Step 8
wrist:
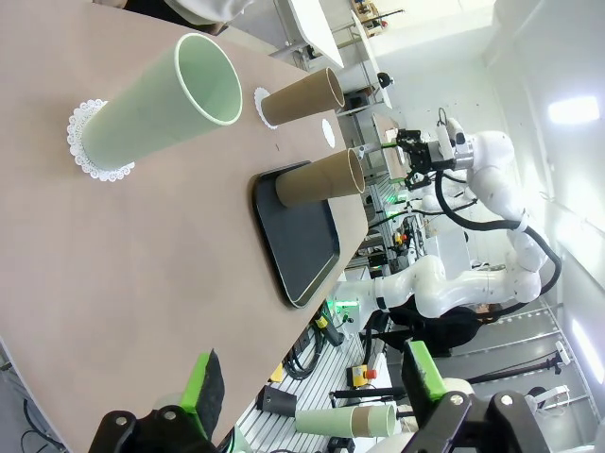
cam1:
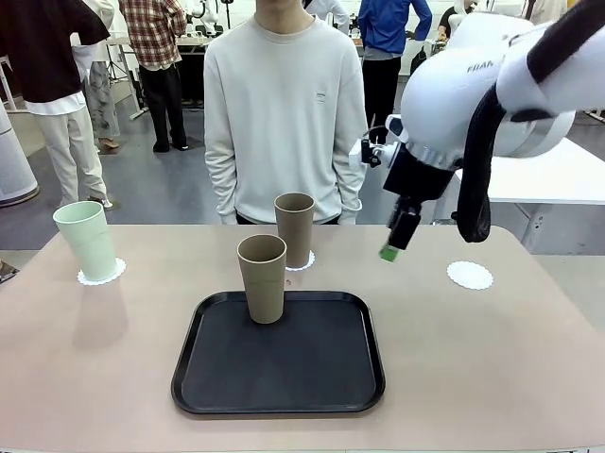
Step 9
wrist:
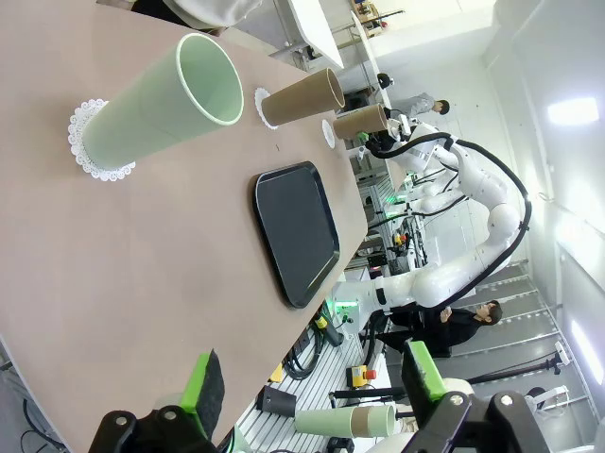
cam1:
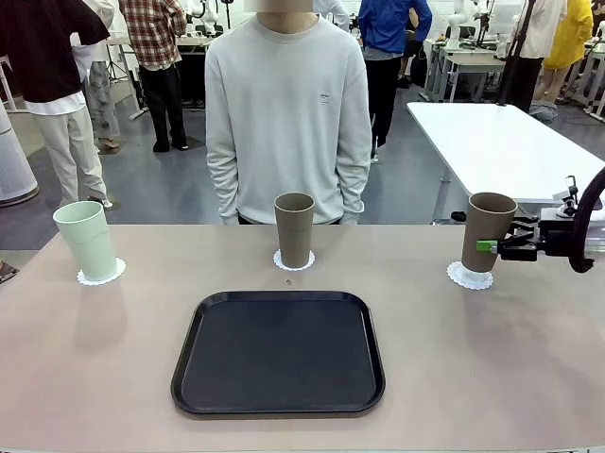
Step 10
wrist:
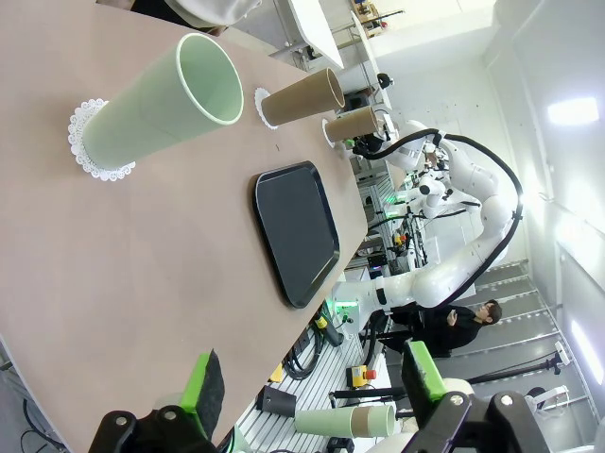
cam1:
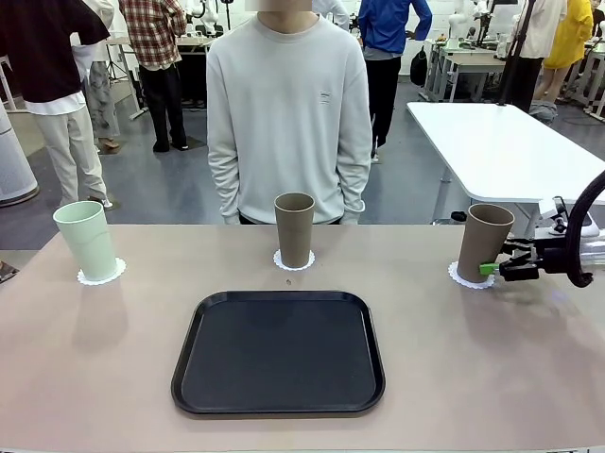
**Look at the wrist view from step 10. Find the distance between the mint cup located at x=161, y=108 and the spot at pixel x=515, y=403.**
Around 28 centimetres.

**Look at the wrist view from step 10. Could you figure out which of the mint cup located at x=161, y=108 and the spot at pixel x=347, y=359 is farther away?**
That's the spot at pixel x=347, y=359.

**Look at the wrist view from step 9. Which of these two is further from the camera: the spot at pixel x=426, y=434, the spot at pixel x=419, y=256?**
The more distant is the spot at pixel x=419, y=256.

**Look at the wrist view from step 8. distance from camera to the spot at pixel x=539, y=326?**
I'd estimate 315 centimetres.

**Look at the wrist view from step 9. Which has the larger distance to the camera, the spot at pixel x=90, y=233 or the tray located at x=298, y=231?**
The more distant is the tray located at x=298, y=231.

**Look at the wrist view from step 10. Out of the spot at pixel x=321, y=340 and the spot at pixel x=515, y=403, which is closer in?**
The closer one is the spot at pixel x=515, y=403.

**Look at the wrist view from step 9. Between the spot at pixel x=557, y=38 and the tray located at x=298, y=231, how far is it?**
I get 292 centimetres.

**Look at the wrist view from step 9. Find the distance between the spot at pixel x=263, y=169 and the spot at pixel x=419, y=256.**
254 centimetres or so.

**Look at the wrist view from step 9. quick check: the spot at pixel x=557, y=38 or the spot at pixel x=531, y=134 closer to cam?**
the spot at pixel x=557, y=38

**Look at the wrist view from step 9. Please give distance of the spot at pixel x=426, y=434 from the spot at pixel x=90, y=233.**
Straight line: 33 centimetres.

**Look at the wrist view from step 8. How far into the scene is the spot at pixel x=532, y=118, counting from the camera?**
Roughly 321 centimetres.

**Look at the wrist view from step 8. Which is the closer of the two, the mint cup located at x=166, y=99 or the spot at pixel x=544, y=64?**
The closer one is the mint cup located at x=166, y=99.

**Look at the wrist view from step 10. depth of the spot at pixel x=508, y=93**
Around 376 centimetres.

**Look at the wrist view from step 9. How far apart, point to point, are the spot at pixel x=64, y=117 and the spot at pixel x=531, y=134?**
approx 444 centimetres

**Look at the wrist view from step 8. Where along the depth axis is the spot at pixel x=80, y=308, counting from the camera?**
Around 26 centimetres.

